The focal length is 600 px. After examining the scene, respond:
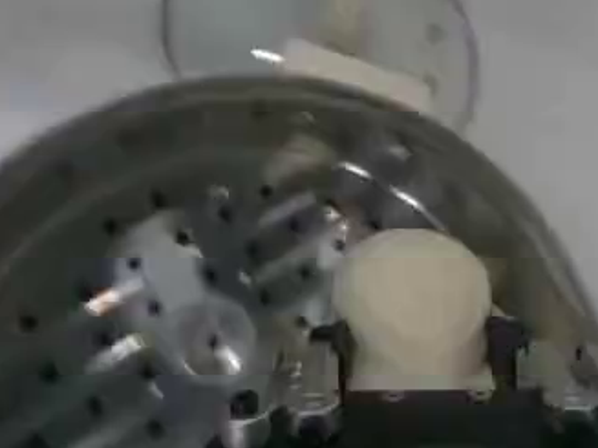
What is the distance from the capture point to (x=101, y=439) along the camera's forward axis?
0.27 m

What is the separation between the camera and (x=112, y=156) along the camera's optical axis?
279 mm

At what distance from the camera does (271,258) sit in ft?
1.02

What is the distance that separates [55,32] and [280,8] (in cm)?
18.0

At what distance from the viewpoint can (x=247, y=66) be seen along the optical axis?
506 millimetres

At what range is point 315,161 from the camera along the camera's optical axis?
12.72 inches

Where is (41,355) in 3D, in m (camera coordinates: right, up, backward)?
(-0.109, -0.056, -0.279)

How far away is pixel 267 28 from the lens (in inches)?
20.39

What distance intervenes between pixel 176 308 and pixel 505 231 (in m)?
0.16

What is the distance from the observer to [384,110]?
0.28 meters

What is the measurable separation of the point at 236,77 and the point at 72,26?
28.8 cm

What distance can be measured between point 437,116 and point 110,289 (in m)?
0.33

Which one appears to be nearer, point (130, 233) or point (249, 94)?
point (249, 94)

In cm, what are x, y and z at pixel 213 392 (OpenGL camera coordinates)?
(-3.8, -7.7, -28.8)

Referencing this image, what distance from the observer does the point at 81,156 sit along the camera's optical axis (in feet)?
0.87

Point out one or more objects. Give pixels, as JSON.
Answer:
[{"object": "cream baozi", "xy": [412, 302]}]

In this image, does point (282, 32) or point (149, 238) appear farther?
point (282, 32)

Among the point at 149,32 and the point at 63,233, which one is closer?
the point at 63,233
